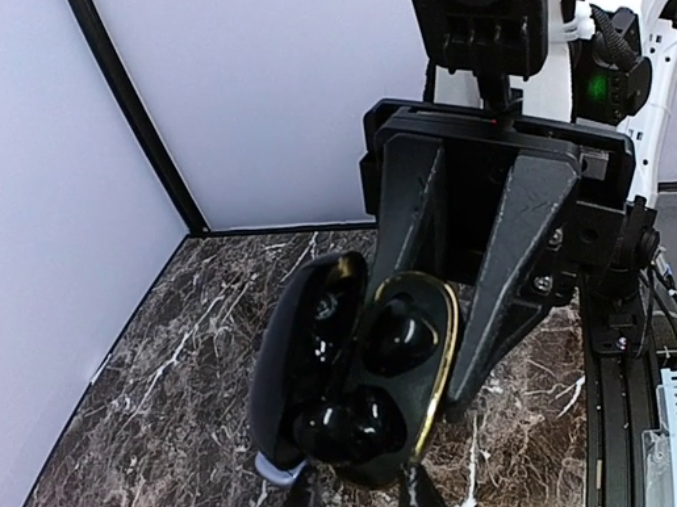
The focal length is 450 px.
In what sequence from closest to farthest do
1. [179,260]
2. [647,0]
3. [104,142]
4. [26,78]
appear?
[647,0] < [26,78] < [104,142] < [179,260]

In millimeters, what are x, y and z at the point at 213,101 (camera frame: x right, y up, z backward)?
(-219, 264, -737)

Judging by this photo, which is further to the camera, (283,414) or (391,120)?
(391,120)

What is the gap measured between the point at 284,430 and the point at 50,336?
0.69m

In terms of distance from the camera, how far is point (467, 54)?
0.11 m

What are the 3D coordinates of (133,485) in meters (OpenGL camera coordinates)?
(-0.264, -0.298, -0.486)

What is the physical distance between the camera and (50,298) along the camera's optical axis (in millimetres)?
618

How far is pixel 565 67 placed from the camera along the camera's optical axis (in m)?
0.13

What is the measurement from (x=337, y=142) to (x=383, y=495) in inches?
20.83

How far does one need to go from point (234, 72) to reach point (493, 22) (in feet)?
2.18

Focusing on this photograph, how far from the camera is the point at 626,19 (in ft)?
0.71

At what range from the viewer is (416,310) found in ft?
0.33

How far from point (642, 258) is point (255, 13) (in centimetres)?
60.3

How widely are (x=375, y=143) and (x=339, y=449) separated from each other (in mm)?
105

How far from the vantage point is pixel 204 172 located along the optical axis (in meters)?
0.86

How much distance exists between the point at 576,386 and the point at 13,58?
2.941 ft

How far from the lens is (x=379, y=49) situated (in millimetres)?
588

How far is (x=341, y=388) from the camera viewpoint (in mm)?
101

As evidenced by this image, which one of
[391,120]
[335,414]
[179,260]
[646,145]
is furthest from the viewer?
[179,260]

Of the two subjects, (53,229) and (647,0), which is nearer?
(647,0)

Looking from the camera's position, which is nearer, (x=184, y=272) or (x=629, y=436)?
(x=629, y=436)

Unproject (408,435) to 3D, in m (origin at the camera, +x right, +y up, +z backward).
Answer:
(0.015, -0.041, -0.094)

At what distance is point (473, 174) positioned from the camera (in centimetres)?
14.4
